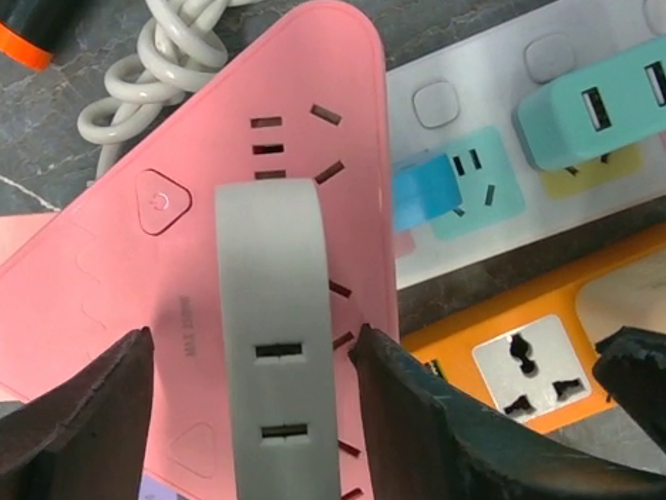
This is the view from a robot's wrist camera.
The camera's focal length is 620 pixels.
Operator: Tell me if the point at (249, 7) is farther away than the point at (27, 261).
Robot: yes
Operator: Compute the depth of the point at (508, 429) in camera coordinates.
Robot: ~3.6 inches
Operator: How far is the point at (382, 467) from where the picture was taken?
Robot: ~4.7 inches
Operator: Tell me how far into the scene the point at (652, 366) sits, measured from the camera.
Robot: ~3.8 inches
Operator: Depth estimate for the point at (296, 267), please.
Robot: ~4.7 inches
